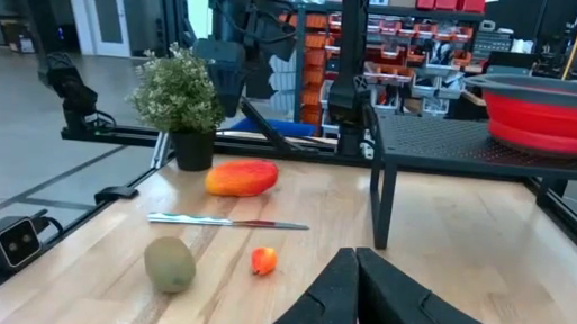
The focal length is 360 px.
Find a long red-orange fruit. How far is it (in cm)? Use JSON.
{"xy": [242, 177], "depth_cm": 58.6}
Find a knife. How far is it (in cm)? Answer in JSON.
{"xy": [156, 216], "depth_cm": 51.7}
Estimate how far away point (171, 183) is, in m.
0.632
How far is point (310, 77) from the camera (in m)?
2.669
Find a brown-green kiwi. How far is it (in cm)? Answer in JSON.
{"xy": [170, 263], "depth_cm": 37.1}
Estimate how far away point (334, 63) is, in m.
2.448
